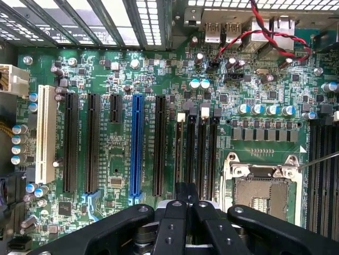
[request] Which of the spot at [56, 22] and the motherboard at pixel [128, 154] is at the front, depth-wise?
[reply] spot at [56, 22]
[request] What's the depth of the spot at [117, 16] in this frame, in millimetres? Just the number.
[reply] 140
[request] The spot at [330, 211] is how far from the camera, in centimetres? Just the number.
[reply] 19.2
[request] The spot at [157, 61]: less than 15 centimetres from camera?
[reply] No
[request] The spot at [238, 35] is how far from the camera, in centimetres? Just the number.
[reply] 17.7
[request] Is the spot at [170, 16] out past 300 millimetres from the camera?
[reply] No
